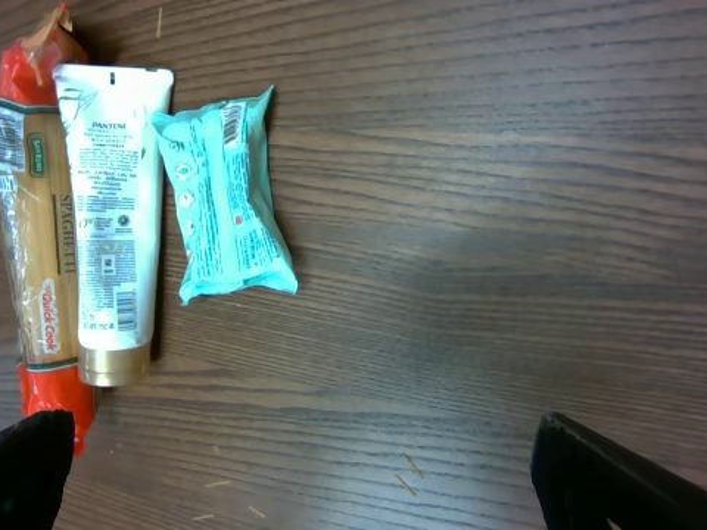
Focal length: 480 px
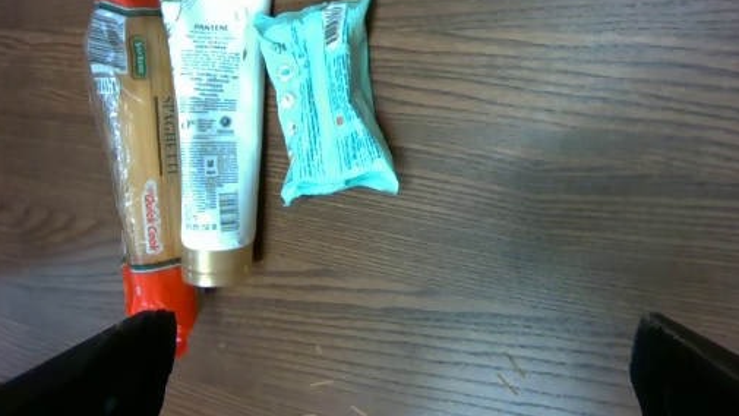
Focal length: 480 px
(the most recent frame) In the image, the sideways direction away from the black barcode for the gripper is right.
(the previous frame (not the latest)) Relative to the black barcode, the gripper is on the right.
